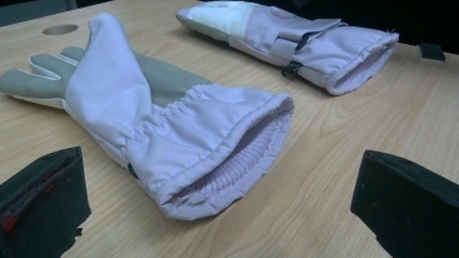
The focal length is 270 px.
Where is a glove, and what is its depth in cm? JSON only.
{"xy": [337, 53], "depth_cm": 24.6}
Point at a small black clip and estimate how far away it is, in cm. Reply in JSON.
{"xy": [290, 70], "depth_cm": 26.5}
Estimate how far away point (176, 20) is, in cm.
41.9
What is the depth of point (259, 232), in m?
0.142
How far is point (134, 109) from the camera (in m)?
0.173
